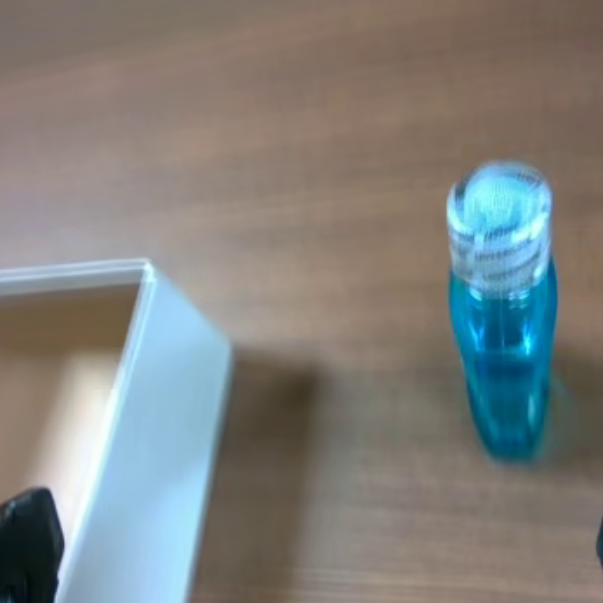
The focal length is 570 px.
Query: How distant is the blue bottle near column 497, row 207 from the gripper fingertips, in millimetres? Tell me briefly.
Result: Approximately 110 millimetres.
